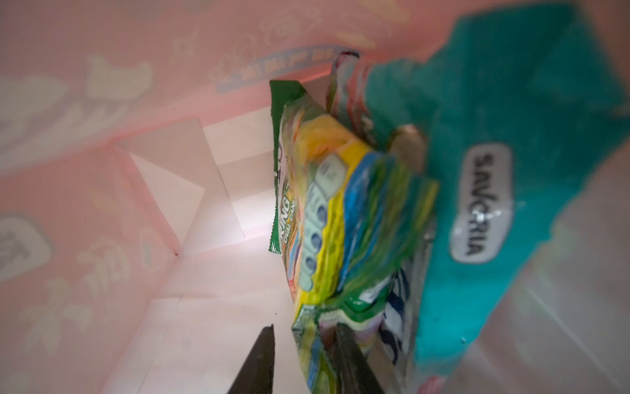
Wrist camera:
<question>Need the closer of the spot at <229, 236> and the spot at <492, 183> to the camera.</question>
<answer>the spot at <492, 183></answer>
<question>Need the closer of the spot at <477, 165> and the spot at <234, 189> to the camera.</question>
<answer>the spot at <477, 165></answer>
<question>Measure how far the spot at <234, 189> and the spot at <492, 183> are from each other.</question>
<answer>8.7 in</answer>
